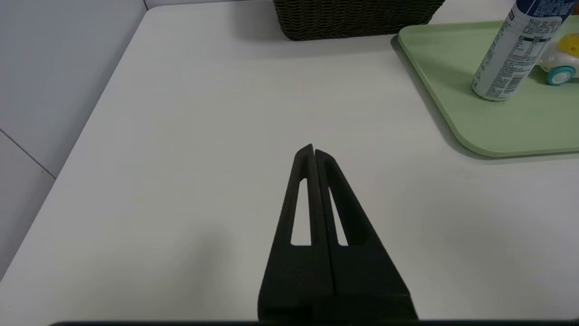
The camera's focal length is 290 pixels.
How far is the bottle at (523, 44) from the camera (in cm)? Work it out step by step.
Actual span ≈ 4.9 cm
Opposite edges: (500, 28), (540, 56)
Span in pixels = √((540 - 500)² + (56 - 28)²) = 49 px
Distance from the camera = focal length · actual span / span in pixels = 290 · 4.9 / 49 = 29.0 cm
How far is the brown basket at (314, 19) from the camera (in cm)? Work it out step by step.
Actual span ≈ 23.7 cm
Opposite edges: (278, 20), (429, 20)
Span in pixels = 429 - 278 = 151 px
Distance from the camera = focal length · actual span / span in pixels = 290 · 23.7 / 151 = 45.5 cm
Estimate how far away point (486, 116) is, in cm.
33.7
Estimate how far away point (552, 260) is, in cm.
23.3
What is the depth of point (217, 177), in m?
0.295
